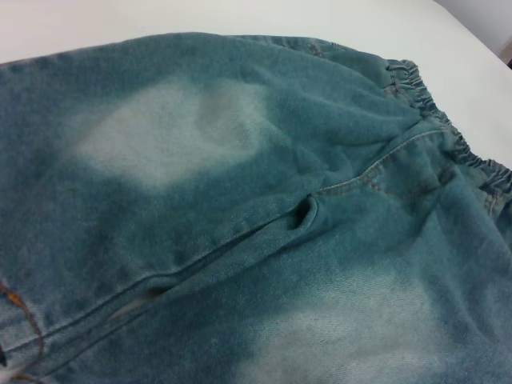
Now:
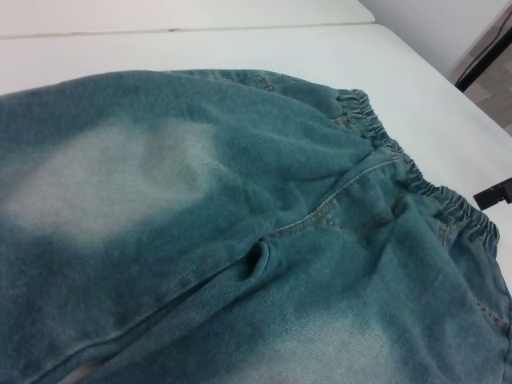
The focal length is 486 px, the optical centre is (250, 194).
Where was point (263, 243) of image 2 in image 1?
[312, 198]
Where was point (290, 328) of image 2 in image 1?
[334, 278]
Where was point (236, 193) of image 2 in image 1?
[285, 153]
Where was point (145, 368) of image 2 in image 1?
[201, 300]
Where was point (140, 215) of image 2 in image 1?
[197, 166]
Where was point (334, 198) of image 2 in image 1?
[381, 163]
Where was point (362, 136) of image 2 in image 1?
[411, 106]
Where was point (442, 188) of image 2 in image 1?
[489, 161]
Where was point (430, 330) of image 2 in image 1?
[470, 293]
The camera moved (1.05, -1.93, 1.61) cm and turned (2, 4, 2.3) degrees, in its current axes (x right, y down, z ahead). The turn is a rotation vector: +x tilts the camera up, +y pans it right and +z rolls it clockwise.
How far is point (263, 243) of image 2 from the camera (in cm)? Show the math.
In image 1: (312, 198)
Lens distortion: small
Corrected for the turn = (312, 198) rotated by (-2, -4, -2.3) degrees = (278, 213)
Shift in y = 213 - 243 = -30 px
Pixels from centre = 213 - 194 = 19 px
Depth = (focal length × move down - pixels from centre × move ahead) / shift = (486 × (-1.93) - 19 × 1.61) / (-30) = (-937.98 - 30.59) / (-30) = -968.57 / (-30) = 32.3 cm
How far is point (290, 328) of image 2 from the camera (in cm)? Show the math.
In image 1: (334, 278)
Lens distortion: small
Corrected for the turn = (334, 278) rotated by (-2, -4, -2.3) degrees = (303, 292)
Shift in y = 292 - 328 = -36 px
Pixels from centre = 292 - 194 = 98 px
Depth = (focal length × move down - pixels from centre × move ahead) / shift = (486 × (-1.93) - 98 × 1.61) / (-36) = (-937.98 - 157.78) / (-36) = -1095.76 / (-36) = 30.4 cm
